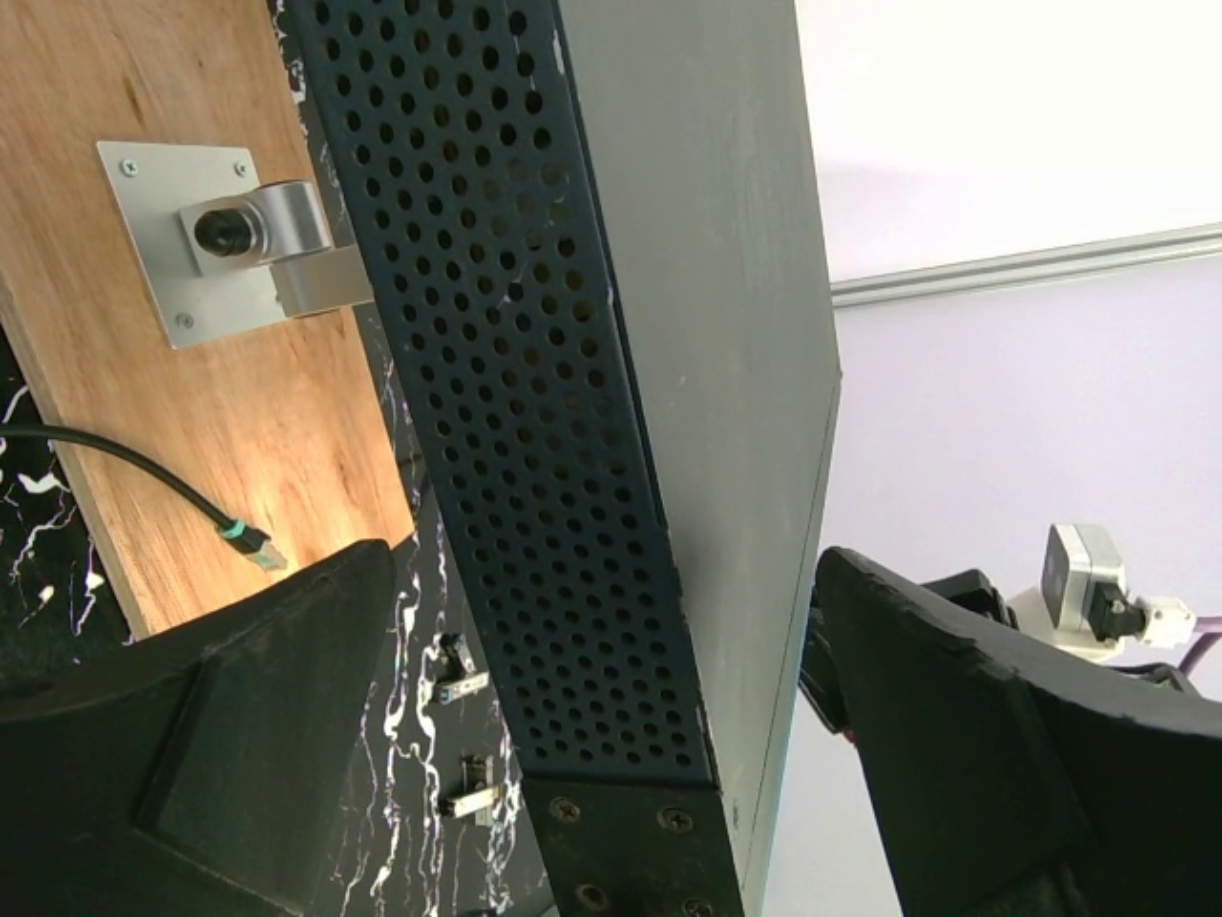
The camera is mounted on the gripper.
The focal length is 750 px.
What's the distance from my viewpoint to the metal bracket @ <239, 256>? About 38.1 cm.
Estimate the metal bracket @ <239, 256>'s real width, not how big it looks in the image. About 9.0 cm.
